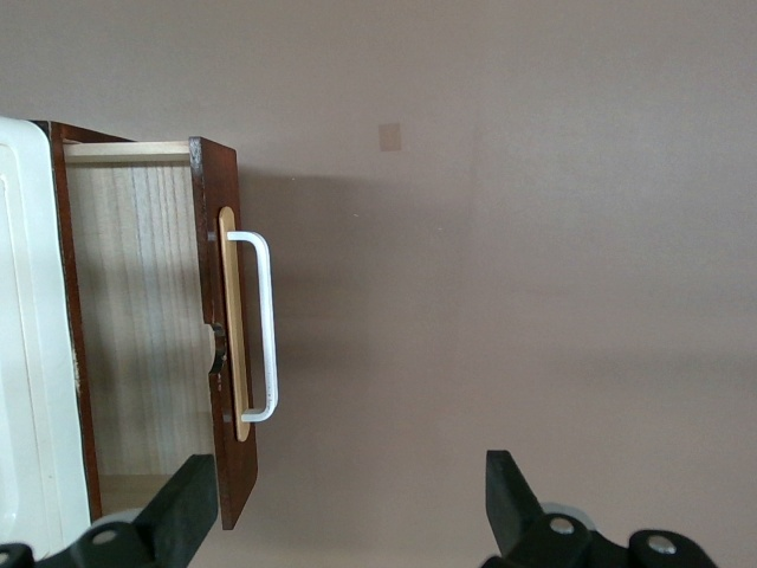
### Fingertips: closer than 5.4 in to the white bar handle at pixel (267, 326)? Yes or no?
No.

